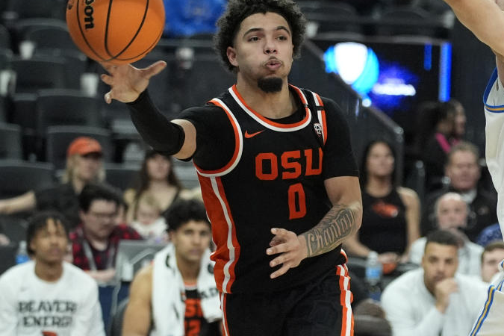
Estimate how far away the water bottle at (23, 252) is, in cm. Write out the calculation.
Edges: (22, 240), (22, 263)
Actual size: about 16.8 cm
Apparent size = 263 - 240 = 23 px
Focal length: about 1980 px
Distance = focal length * actual size / apparent size = 1980 * 16.8 / 23 = 1446.3 cm
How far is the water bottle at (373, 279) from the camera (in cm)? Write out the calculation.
Edges: (373, 251), (373, 300)
Actual size: about 36.0 cm
Apparent size = 300 - 251 = 49 px
Distance = focal length * actual size / apparent size = 1980 * 36.0 / 49 = 1454.7 cm
